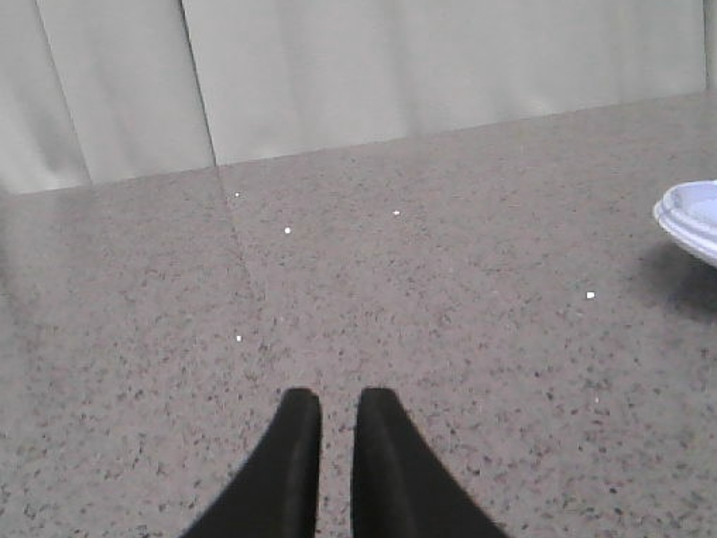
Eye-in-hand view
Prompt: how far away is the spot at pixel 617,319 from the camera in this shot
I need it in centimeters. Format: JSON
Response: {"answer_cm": 29.9}

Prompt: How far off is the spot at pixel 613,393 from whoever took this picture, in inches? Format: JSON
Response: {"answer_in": 10.1}

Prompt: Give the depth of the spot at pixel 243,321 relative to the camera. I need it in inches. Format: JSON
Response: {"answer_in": 13.8}

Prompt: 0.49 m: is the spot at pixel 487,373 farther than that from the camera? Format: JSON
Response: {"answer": false}

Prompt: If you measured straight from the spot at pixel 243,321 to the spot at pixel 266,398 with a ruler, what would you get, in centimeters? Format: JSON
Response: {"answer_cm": 7.3}

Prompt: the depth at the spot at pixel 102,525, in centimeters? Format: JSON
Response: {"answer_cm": 23.2}

